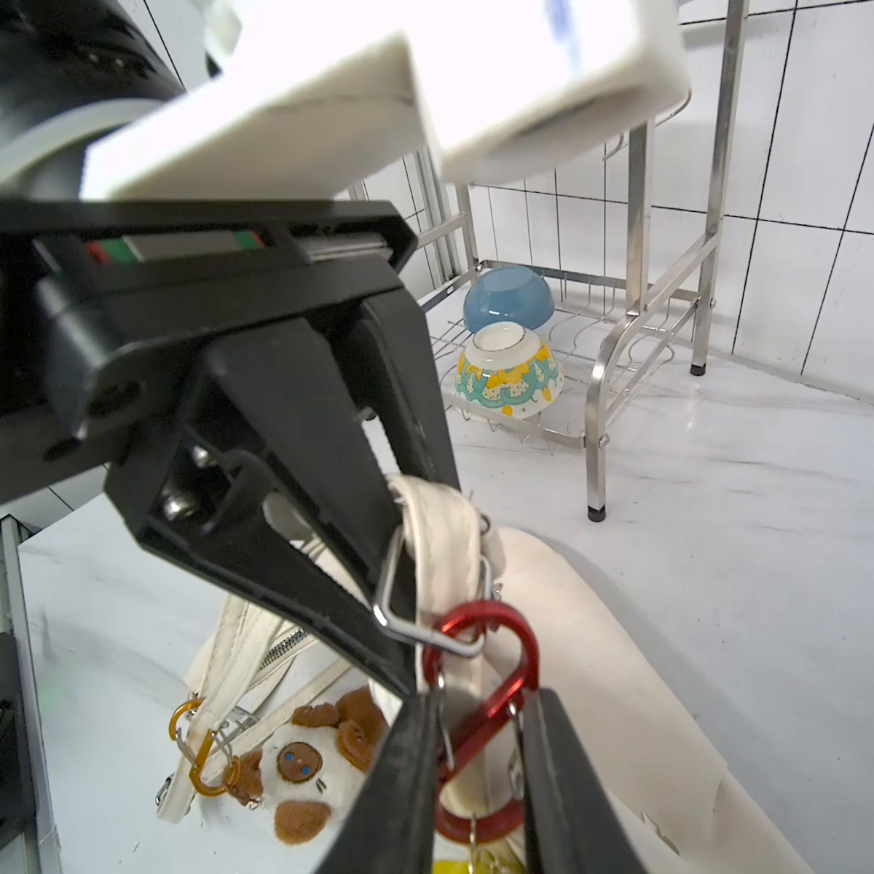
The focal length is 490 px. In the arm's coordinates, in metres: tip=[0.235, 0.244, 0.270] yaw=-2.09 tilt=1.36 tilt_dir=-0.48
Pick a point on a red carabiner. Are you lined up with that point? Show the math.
Red carabiner: at (473, 733)
Going straight down, the gripper lands at: (483, 715)
Error right in the picture ~ -0.001 m
Error up in the picture ~ -0.004 m
Picture right, in the arm's axes = (cos(yaw), sin(yaw)) = (cos(-2.09), sin(-2.09)) = (-0.496, -0.868)
Picture up, in the arm's axes = (-sin(yaw), cos(yaw)) = (0.868, -0.496)
Move = error right * picture right + error up * picture up = -0.001 * (-0.496, -0.868) + (-0.004) * (0.868, -0.496) = (-0.003, 0.003) m
New position = tip + move = (0.235, 0.244) + (-0.003, 0.003) = (0.232, 0.247) m
Distance to move = sqrt((-0.003)**2 + 0.003**2) = 0.004 m
Lined up (within 0.02 m)? 0.004 < 0.02, so yes
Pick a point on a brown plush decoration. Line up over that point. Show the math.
Brown plush decoration: at (303, 817)
Going straight down, the gripper lands at: (483, 715)
Error right in the picture ~ -0.150 m
Error up in the picture ~ 0.056 m (measured parallel to the ground, though from here the point appears below the landing spot)
Picture right, in the arm's axes = (cos(yaw), sin(yaw)) = (cos(-2.09), sin(-2.09)) = (-0.496, -0.868)
Picture up, in the arm's axes = (-sin(yaw), cos(yaw)) = (0.868, -0.496)
Move = error right * picture right + error up * picture up = -0.150 * (-0.496, -0.868) + 0.056 * (0.868, -0.496) = (0.123, 0.102) m
New position = tip + move = (0.235, 0.244) + (0.123, 0.102) = (0.358, 0.346) m
Distance to move = sqrt(0.123**2 + 0.102**2) = 0.160 m
Lined up already (within 0.02 m)? 0.160 >= 0.02, so no
